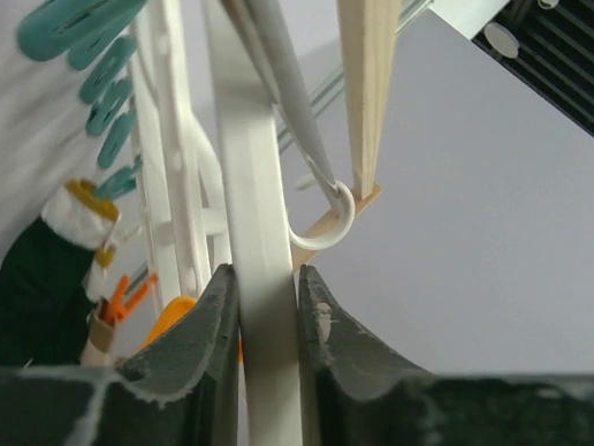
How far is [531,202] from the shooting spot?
30.78 inches

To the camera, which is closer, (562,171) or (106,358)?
(106,358)

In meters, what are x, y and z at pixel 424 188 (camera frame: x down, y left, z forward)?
(-0.056, -0.202, 0.806)

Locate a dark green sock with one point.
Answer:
(29, 294)

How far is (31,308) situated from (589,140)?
80.3cm

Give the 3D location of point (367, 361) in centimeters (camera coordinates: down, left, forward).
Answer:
(2.2, -1.1, 8.1)

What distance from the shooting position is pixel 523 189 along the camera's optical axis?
785 millimetres

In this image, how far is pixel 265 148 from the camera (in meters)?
0.13

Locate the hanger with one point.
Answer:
(253,166)

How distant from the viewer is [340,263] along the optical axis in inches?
31.90

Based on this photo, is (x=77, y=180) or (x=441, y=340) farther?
(x=441, y=340)

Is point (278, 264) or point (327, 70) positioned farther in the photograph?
point (327, 70)

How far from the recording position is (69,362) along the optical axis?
1.575ft

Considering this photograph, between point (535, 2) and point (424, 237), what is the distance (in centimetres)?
203.1

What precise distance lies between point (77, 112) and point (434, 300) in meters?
0.58

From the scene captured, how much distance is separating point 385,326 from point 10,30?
638 millimetres

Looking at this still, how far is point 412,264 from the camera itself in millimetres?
796

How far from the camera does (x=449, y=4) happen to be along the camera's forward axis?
1.28 metres

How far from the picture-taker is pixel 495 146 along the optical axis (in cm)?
79.8
